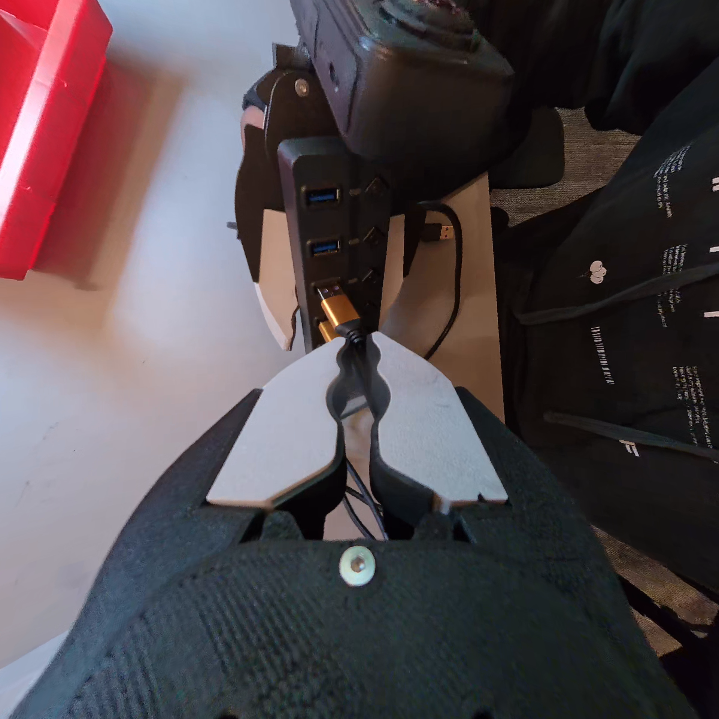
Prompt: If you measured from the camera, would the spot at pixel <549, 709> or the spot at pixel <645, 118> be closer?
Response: The spot at pixel <549, 709> sits closer.

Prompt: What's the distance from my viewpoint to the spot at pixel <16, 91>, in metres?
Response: 0.240 m from the camera.

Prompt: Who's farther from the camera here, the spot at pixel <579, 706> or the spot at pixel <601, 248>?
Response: It's the spot at pixel <601, 248>.

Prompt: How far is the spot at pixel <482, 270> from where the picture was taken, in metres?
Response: I'd say 0.309 m.

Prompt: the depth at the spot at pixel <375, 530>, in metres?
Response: 0.308 m, roughly.

